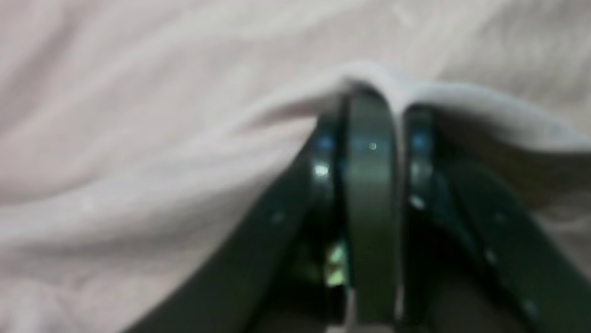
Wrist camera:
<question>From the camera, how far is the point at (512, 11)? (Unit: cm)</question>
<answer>16.7</answer>
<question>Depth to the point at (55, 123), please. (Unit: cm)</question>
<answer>22.2</answer>
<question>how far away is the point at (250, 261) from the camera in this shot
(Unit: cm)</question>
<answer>7.7</answer>
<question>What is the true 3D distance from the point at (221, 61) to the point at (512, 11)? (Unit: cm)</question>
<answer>10.4</answer>
